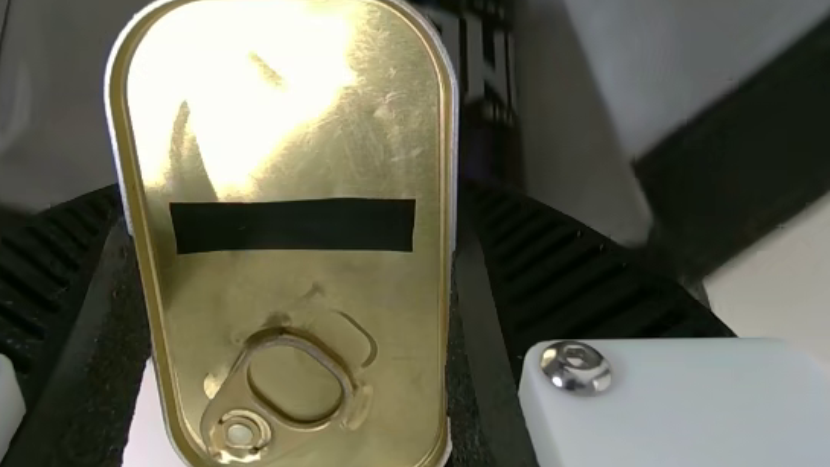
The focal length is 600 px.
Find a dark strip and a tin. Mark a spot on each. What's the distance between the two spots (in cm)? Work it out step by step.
Dark strip: at (306, 222), depth ≈ 9.8 cm
Tin: at (284, 116), depth ≈ 9.3 cm
Offset in the image plane ≈ 1.7 cm
Depth offset = 9.8 - 9.3 = 0.5 cm
Distance = √(offset in the image plane² + depth offset²) = √(1.7² + 0.5²) = 1.8 cm
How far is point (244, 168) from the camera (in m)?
0.096
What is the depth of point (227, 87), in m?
0.092
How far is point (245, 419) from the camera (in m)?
0.105
